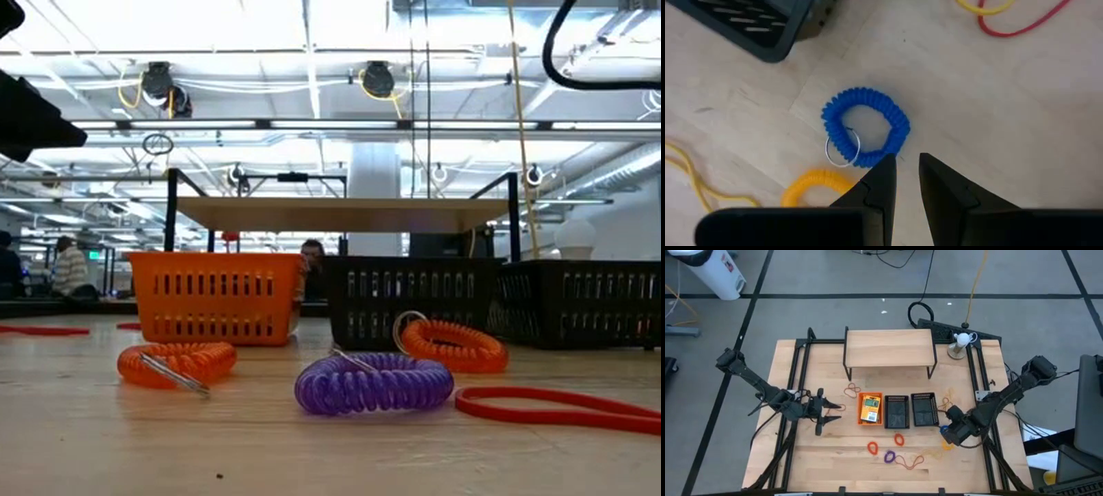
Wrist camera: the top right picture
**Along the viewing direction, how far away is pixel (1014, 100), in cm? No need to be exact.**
About 13 cm from the camera.

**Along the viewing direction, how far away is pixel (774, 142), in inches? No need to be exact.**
Somewhere near 6 in.

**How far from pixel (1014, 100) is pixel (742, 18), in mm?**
Straight line: 149 mm.

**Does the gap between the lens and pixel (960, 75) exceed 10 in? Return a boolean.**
false

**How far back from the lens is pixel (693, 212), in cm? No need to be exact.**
About 17 cm.

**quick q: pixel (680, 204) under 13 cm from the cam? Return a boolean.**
false

